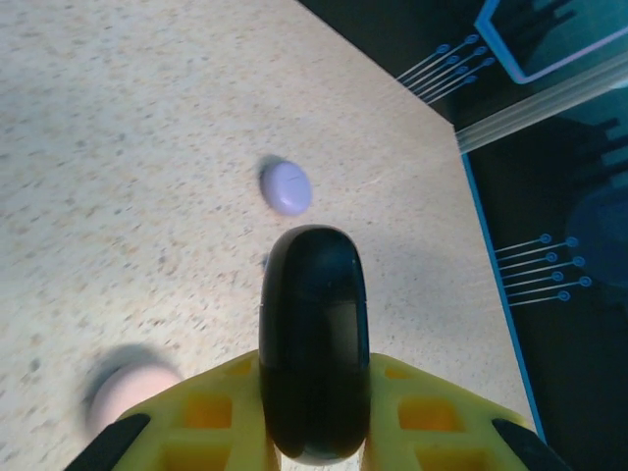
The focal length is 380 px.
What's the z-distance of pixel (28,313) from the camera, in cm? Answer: Roughly 18.3 cm.
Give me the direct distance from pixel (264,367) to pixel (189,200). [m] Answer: Roughly 0.224 m.
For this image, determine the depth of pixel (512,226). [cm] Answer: Roughly 76.8 cm.
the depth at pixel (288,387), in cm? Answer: Roughly 6.3 cm.
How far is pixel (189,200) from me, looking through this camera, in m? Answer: Roughly 0.270 m.
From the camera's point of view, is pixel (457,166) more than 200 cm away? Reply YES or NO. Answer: NO.
